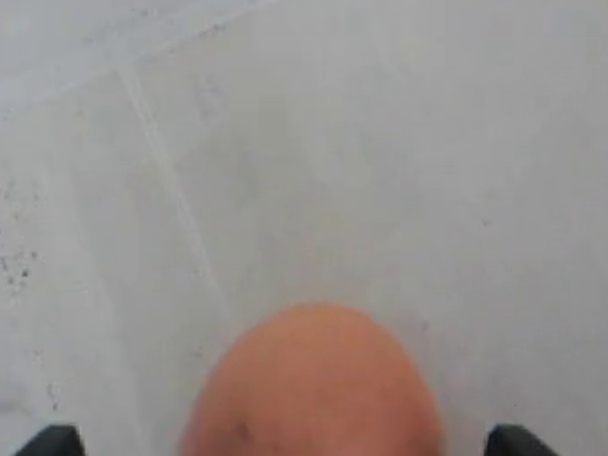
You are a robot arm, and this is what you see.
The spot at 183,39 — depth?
0.183 m
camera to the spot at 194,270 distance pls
0.175 m
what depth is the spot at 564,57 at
0.176 m
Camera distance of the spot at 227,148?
0.179 m
